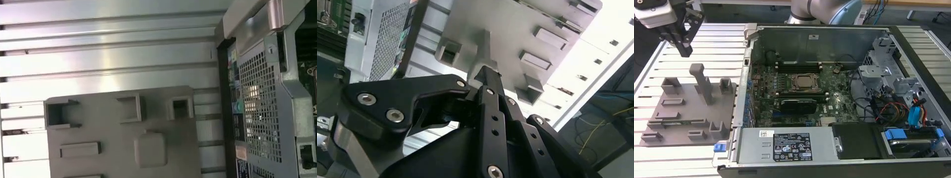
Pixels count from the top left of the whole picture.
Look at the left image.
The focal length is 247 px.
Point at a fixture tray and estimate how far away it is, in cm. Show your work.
Pixel: (103, 162)
Endpoints: (50, 170), (199, 154)
Size in the image = √((199 - 50)² + (170 - 154)²) = 150 px
Actual size ≈ 21.6 cm
Distance = focal length × actual size / size in the image = 247 × 21.6 / 150 = 35.6 cm
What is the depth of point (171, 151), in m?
0.358
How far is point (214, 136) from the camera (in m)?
0.367
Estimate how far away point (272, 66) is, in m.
0.232
